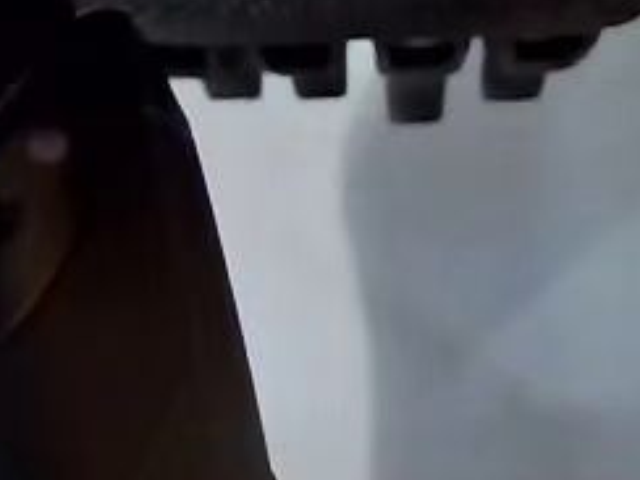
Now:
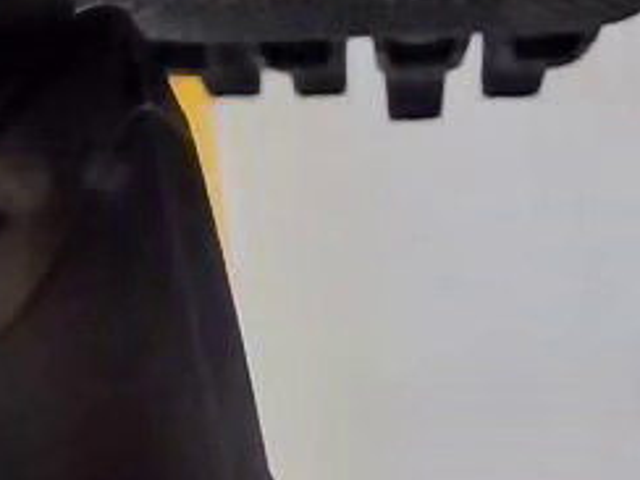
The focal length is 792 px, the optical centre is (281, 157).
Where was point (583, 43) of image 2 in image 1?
on the gripper
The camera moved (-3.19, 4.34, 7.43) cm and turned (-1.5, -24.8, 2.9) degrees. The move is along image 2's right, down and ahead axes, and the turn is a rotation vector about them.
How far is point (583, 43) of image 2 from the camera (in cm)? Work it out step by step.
Same point in image 1: it moves with the camera, so can't triangulate
Estimated depth ≈ 8.9 cm
